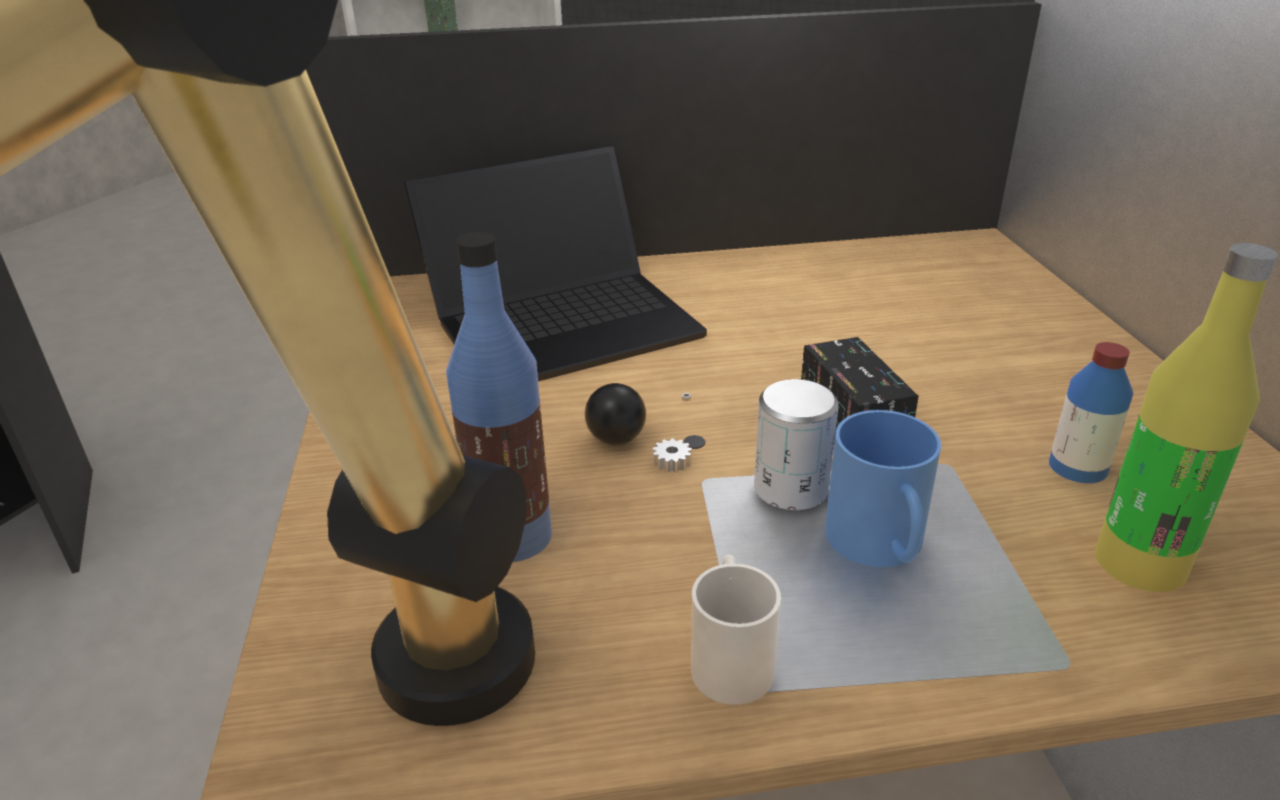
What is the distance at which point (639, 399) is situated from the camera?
3.201ft

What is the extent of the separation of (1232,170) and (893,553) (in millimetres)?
591

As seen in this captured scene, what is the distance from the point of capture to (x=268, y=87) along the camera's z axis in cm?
40.1

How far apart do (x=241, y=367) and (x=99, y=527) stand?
2.294ft

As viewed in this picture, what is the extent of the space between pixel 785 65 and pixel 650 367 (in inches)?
19.74

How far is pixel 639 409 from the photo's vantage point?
970 millimetres

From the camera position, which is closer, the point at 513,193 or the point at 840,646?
the point at 840,646

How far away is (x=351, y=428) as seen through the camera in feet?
1.766

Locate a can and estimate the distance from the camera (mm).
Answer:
(795, 444), 851 mm

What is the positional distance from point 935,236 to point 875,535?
803 mm

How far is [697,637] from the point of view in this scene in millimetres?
691

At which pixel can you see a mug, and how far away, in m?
(731, 648), 0.672 m

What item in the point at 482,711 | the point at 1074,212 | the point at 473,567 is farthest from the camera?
the point at 1074,212

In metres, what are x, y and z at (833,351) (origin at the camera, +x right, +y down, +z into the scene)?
(0.213, -0.053, 1.010)

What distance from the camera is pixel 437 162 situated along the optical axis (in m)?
1.300

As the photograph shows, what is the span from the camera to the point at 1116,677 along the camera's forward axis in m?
0.720

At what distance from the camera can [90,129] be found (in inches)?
147.20

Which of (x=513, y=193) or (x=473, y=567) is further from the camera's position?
(x=513, y=193)

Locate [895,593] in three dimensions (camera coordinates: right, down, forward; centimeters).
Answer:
(22.2, 16.8, 80.1)
